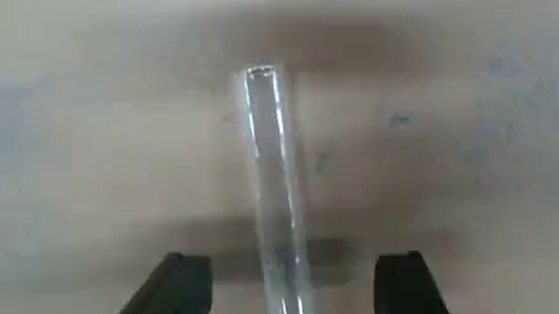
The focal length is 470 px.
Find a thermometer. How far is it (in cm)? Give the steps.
Pixel: (280, 224)
Endpoints: (258, 238), (304, 233)
Size in the image = √((304 − 258)² + (238 − 233)²) = 46 px
Actual size ≈ 1.8 cm
Distance = focal length × actual size / size in the image = 470 × 1.8 / 46 = 18.4 cm
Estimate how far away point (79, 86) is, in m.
0.17
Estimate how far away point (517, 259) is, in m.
0.18
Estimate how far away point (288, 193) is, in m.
0.17
